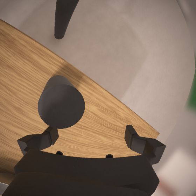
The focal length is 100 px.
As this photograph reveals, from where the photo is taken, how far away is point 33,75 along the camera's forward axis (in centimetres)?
11.3

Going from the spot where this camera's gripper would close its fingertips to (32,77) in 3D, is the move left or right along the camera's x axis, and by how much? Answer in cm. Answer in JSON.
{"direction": "left", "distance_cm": 8.5}

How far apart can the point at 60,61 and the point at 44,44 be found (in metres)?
0.757

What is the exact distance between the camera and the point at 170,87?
69.22 inches

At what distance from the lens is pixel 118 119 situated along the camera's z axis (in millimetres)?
210

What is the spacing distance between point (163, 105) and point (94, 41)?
6.406 feet

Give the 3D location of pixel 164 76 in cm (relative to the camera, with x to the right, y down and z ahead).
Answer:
(128.8, -41.6, 150.3)

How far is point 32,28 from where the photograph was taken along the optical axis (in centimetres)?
52.5

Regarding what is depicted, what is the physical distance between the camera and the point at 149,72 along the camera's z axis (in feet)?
4.127

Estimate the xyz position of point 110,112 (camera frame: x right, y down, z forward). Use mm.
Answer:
(26, 31, 193)

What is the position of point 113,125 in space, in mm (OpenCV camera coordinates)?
(36, 64, 210)

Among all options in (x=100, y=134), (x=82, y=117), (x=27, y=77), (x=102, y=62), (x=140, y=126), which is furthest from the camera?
(x=102, y=62)

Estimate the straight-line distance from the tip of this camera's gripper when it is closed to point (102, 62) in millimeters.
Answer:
896

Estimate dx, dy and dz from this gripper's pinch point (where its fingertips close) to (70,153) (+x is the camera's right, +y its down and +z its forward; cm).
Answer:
(-5.3, 8.1, 7.4)

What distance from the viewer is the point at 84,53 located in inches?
31.91

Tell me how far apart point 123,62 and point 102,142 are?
991 millimetres

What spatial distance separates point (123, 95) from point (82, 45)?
2.459ft

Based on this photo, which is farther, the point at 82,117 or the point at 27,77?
the point at 82,117

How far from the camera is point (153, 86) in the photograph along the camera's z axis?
1.410m

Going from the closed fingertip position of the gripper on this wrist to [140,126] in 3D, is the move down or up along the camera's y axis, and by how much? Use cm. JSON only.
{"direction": "down", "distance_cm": 4.5}

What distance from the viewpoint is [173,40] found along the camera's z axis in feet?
4.554

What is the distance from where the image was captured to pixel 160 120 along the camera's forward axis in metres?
2.004

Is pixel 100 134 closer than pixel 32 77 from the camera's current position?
No

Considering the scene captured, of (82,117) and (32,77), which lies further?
(82,117)

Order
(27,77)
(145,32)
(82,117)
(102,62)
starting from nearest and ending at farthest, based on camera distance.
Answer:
(27,77) → (82,117) → (102,62) → (145,32)

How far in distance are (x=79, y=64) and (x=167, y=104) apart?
226.4 centimetres

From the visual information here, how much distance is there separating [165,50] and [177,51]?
81.6cm
